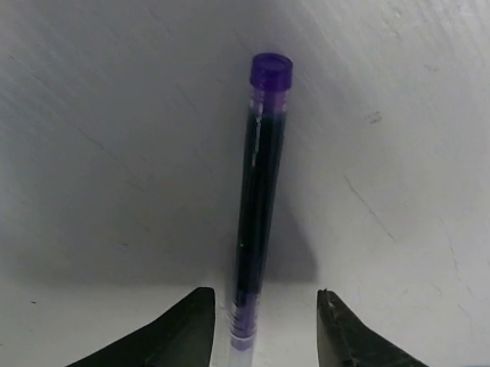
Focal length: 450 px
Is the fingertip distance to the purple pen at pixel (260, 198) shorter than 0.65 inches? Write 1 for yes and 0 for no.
0
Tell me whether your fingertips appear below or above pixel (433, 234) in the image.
below
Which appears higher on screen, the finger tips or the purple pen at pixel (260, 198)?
the purple pen at pixel (260, 198)
